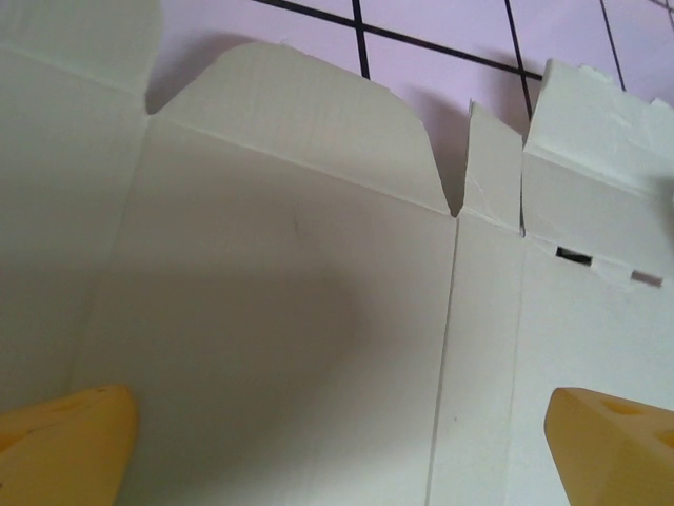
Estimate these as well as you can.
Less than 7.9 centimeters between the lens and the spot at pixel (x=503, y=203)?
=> no
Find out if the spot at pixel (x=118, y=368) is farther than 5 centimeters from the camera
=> yes
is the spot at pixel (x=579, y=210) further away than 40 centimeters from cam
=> no
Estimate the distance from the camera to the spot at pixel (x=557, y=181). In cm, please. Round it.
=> 19 centimeters
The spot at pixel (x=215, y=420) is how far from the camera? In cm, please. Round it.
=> 11 centimeters
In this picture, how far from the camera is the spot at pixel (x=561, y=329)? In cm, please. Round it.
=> 17 centimeters
